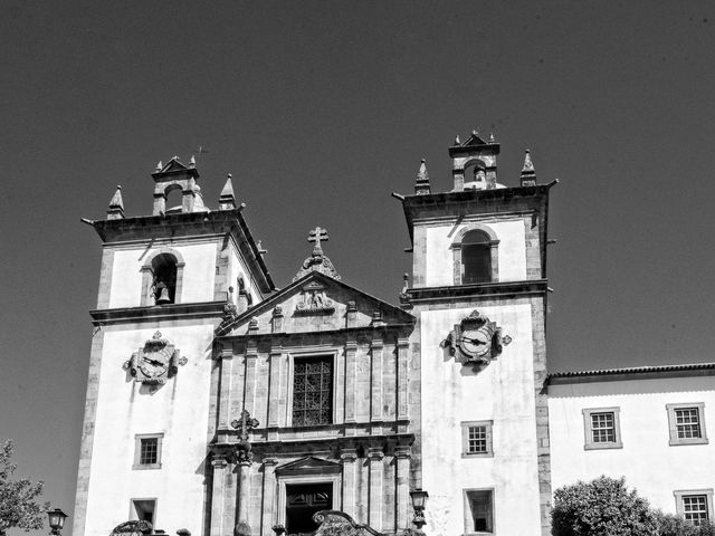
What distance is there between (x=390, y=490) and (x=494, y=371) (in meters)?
5.04

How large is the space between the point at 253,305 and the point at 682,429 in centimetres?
1574

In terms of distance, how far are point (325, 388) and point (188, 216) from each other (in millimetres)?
8272

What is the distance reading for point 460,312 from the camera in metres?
40.8

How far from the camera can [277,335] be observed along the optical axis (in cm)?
4125

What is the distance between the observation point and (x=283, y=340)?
41219mm

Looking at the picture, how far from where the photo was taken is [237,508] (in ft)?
127

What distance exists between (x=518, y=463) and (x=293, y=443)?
707 centimetres

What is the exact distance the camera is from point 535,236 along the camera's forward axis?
137 ft

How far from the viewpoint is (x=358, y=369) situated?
40.4 metres

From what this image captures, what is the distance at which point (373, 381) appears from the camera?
39938mm

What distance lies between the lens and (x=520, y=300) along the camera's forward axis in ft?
133

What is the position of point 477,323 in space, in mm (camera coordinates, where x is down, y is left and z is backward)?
(1784, -3873, -40344)

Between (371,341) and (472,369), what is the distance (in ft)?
11.2

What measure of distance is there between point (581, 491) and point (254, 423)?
32.2 ft

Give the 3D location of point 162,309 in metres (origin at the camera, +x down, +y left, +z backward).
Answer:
(1.42, 6.63, -42.53)

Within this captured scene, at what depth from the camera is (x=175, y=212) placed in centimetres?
4469

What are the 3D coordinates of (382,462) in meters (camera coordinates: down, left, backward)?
(6.02, -0.78, -38.66)
